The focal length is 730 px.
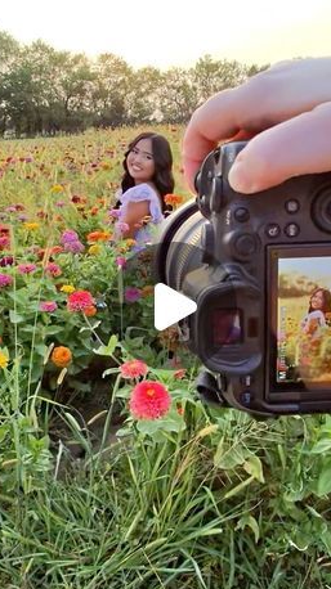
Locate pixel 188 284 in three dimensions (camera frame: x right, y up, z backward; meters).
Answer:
(0.01, 0.01, -0.43)

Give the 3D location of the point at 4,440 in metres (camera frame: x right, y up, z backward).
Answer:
(-0.22, -0.20, -1.01)

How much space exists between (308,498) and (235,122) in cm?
72

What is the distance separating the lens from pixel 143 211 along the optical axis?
6.01 ft

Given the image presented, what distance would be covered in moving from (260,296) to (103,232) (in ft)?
4.39

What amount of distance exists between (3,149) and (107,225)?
1.29 ft

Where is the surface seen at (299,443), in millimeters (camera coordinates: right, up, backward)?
(174, -193, -940)

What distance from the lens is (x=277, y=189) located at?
37 centimetres

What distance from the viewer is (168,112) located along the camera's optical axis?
1.46 metres

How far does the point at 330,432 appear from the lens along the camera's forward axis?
2.97 ft

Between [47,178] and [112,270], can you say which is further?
[47,178]

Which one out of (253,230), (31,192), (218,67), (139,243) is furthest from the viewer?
(31,192)

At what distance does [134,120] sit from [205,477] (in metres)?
0.87

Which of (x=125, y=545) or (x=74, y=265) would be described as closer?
(x=125, y=545)

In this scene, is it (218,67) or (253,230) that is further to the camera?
(218,67)

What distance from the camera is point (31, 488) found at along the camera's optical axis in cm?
96

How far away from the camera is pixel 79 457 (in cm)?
120

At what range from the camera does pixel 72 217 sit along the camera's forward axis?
1.89 meters

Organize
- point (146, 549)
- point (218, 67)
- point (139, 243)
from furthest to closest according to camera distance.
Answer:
point (139, 243) → point (218, 67) → point (146, 549)

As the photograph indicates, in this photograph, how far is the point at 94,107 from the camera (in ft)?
5.12

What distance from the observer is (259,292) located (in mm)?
381

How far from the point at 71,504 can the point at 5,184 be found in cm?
121

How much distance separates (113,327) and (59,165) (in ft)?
2.08
